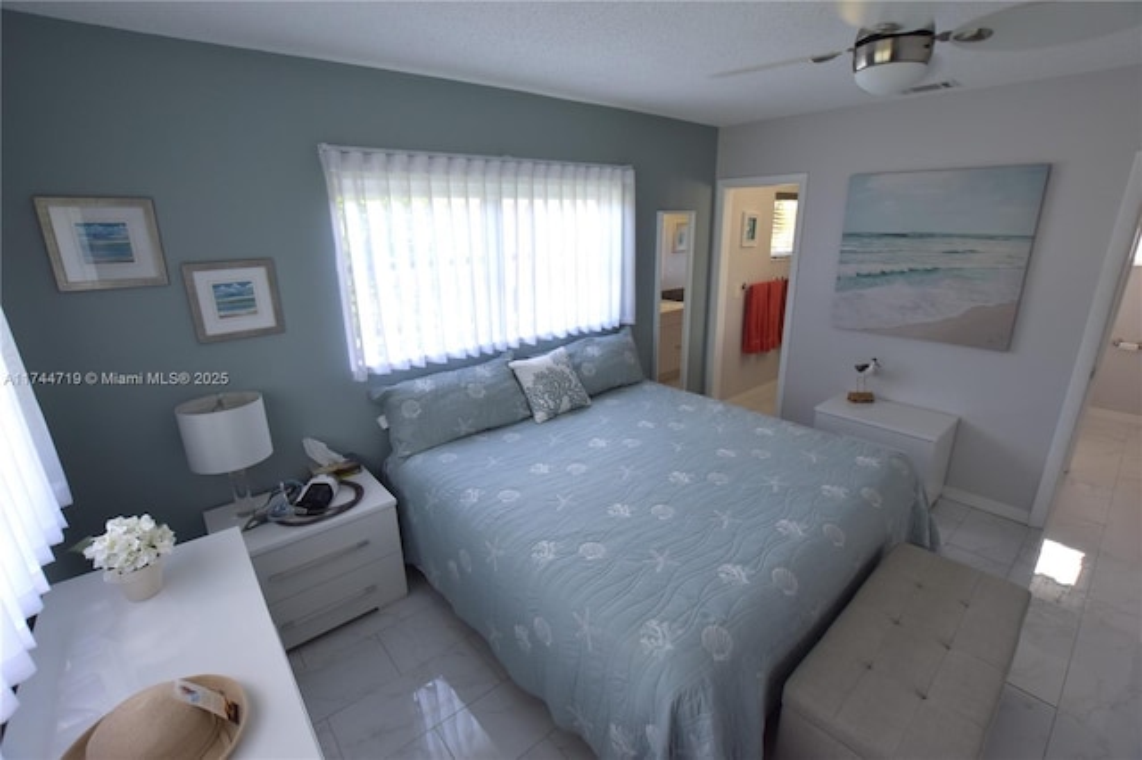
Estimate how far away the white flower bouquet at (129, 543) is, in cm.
143.6
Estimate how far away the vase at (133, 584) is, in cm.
147.1
